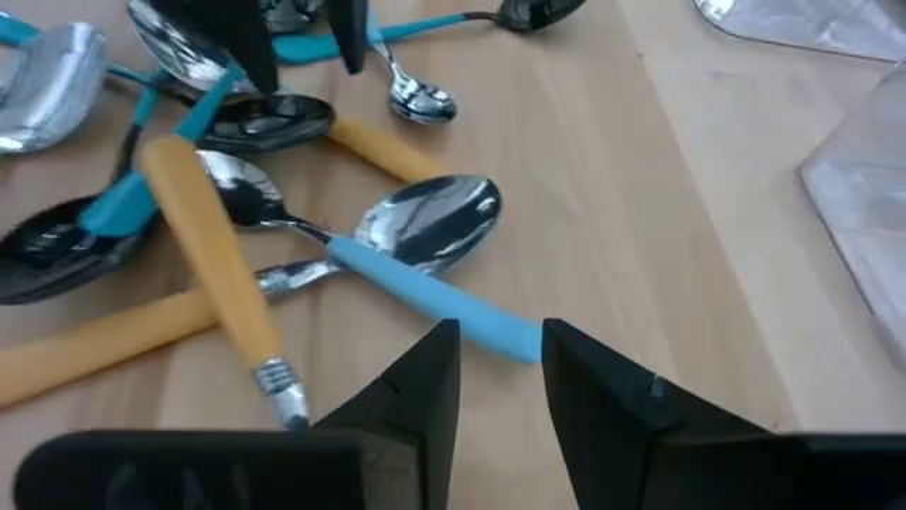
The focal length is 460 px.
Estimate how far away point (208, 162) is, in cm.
17.1
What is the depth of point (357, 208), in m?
0.195
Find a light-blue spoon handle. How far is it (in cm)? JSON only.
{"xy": [121, 211], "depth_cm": 16.1}
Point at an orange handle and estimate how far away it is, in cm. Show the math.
Pixel: (54, 360)
Opposite edges: (93, 322), (110, 366)
Size in pixels = sqrt((110 - 93)**2 + (366 - 322)**2) = 47 px
True size ~ 1.5 cm
Depth = focal length * true size / size in pixels = 460 * 1.5 / 47 = 14.7 cm
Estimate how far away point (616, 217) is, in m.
0.219
